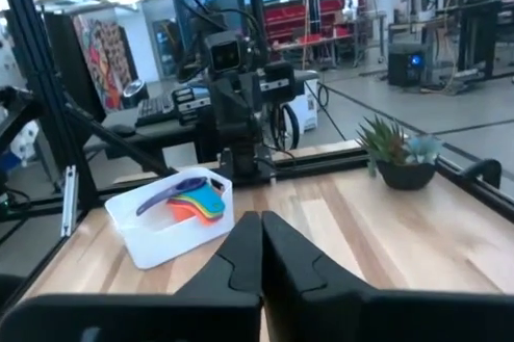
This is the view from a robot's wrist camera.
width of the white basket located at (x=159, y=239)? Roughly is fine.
around 183 millimeters
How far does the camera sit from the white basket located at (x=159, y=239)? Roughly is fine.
around 511 millimeters
